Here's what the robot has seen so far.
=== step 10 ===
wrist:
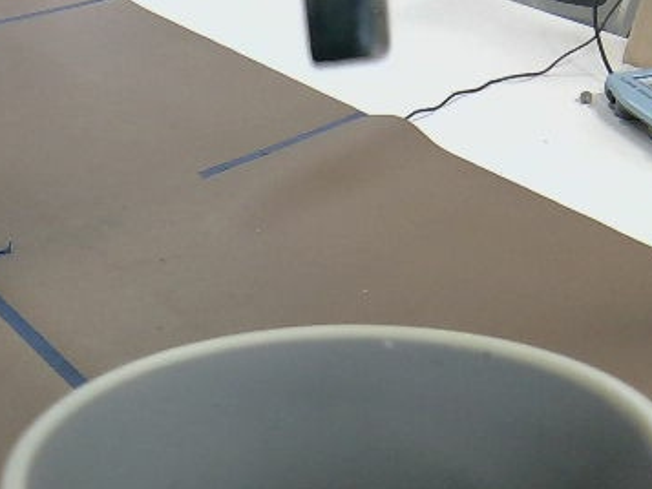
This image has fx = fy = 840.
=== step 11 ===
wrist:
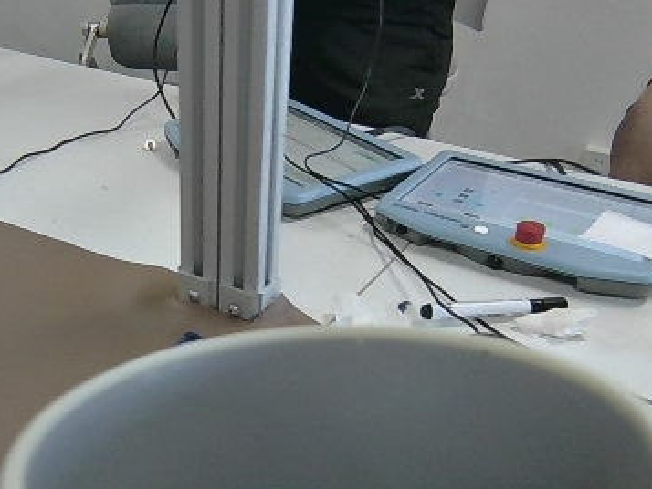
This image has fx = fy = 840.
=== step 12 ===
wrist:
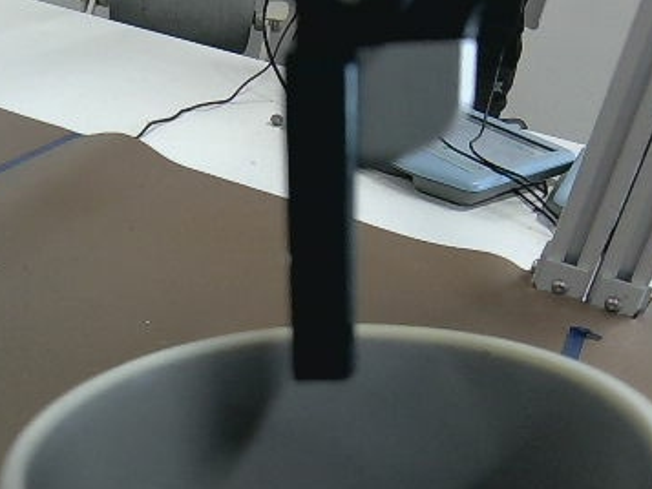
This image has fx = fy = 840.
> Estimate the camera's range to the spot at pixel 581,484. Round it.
0.13 m
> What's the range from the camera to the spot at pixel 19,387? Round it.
0.38 m
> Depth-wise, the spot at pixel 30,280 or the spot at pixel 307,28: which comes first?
the spot at pixel 307,28
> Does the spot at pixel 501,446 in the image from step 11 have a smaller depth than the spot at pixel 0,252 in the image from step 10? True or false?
true
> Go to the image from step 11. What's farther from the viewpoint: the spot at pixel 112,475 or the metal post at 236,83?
the metal post at 236,83
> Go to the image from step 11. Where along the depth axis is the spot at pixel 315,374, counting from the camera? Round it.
0.12 m
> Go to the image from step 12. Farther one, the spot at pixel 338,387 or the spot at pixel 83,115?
the spot at pixel 83,115
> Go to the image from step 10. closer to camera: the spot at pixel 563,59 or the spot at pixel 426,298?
the spot at pixel 426,298
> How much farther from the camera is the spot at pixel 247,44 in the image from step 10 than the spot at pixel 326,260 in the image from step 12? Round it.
1.09 m
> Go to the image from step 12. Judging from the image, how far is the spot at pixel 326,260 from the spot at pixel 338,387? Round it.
0.04 m
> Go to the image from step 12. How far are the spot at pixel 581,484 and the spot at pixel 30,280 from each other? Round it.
0.40 m
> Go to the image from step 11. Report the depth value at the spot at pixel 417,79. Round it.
1.50 m
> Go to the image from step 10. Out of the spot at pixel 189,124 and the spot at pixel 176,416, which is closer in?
the spot at pixel 176,416
